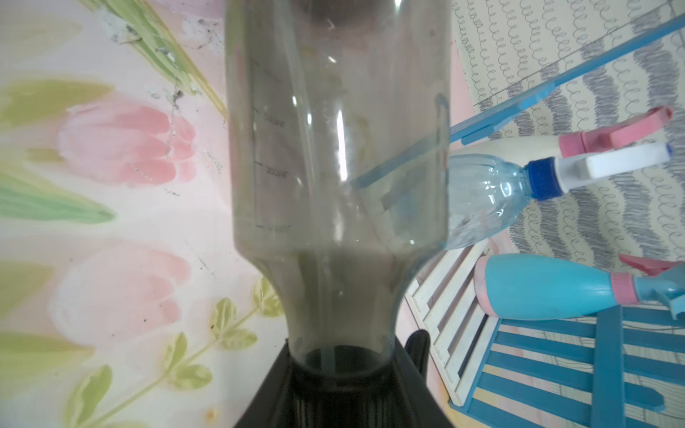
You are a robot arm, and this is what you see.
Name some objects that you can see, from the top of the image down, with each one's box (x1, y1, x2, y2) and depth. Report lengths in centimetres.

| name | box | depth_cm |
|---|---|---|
| white pink spray bottle | [450, 106, 673, 165] | 26.2 |
| clear blue spray bottle | [446, 142, 672, 249] | 20.4 |
| turquoise spray bottle | [474, 254, 685, 320] | 31.0 |

